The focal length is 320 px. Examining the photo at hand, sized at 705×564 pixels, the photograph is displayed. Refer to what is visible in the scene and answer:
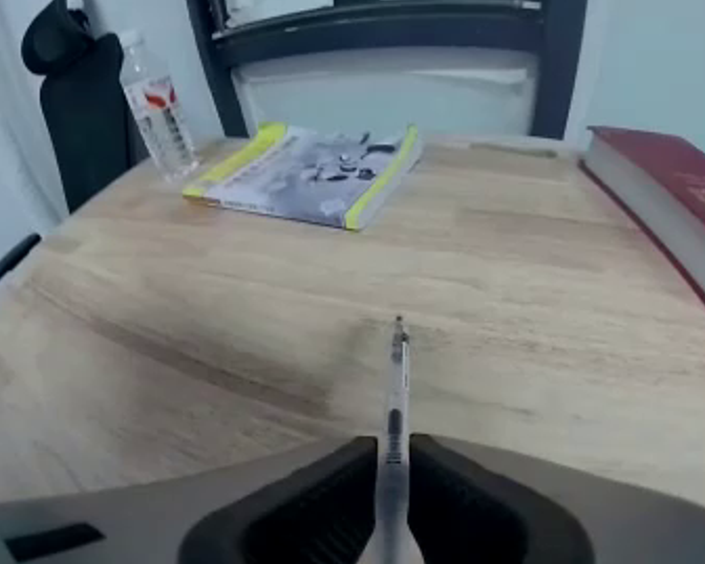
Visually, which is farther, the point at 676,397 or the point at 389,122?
the point at 389,122

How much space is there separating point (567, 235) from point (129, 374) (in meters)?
0.381

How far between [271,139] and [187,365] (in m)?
0.372

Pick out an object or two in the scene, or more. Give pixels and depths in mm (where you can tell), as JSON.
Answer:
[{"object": "wooden desk", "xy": [613, 376], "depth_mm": 149}, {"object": "red book", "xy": [703, 248]}, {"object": "yellow-edged booklet", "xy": [311, 175], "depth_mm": 358}, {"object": "slim clear pen", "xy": [393, 418]}, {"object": "water bottle", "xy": [160, 112]}]

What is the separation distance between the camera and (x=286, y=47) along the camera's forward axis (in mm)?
727

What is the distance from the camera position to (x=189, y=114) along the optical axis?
829 millimetres

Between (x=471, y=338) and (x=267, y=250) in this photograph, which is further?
(x=267, y=250)

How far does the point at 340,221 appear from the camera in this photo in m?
0.289

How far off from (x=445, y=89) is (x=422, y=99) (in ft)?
0.222

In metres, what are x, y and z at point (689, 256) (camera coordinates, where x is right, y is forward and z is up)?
(0.278, 0.177, 0.021)

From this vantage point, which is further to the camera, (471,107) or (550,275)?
(471,107)

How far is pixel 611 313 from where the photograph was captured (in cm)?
17.9

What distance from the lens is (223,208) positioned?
36.7 centimetres

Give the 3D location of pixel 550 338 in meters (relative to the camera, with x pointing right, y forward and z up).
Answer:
(0.127, 0.178, -0.037)

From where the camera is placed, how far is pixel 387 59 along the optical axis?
2.279 ft

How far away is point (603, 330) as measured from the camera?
17.2cm

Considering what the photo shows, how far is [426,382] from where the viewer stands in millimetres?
176

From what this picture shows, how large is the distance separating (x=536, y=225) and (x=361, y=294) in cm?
17.4
